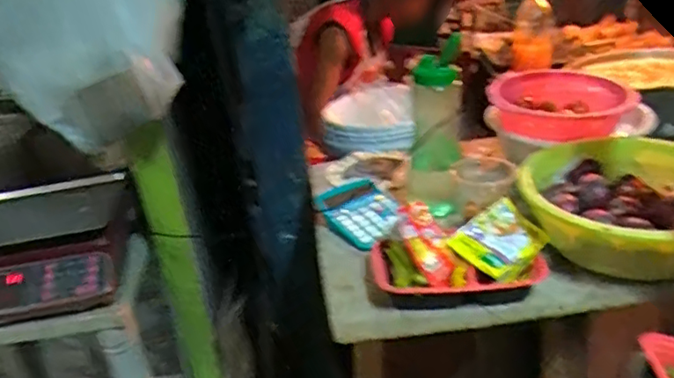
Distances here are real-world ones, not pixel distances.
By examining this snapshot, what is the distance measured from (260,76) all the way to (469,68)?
4.099 ft

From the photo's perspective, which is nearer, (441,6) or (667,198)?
(667,198)

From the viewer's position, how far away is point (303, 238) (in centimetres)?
125.8

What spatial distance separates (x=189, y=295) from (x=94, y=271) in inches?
10.11

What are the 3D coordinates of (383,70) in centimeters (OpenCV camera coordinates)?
(16.1, -41.3, 209.4)

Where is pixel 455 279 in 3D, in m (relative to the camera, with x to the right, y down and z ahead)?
(0.152, 0.117, 0.769)

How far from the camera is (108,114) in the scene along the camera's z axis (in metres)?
0.968

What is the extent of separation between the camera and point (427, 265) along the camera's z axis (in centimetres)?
77.4

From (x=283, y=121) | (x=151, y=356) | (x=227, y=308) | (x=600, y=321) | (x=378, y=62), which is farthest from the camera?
(x=378, y=62)

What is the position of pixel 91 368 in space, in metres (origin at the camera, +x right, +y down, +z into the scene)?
(-0.687, 0.504, 1.682)

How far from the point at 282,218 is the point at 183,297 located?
0.887 ft

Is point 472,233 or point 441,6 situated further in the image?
point 441,6

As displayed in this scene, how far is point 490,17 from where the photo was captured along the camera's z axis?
6.911 feet

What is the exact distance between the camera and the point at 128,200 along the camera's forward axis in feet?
3.701

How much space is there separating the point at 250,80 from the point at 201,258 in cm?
36.9

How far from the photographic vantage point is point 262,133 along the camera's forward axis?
3.693 ft

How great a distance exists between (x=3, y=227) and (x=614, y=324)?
3.595 feet

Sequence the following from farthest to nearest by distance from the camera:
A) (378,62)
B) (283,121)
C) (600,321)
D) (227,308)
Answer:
1. (378,62)
2. (227,308)
3. (283,121)
4. (600,321)

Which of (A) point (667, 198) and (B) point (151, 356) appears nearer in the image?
(A) point (667, 198)

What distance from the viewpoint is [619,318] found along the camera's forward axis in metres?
0.864

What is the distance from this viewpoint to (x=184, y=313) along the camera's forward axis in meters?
1.282

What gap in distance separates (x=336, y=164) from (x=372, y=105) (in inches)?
16.98

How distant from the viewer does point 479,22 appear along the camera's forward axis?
2.089 m
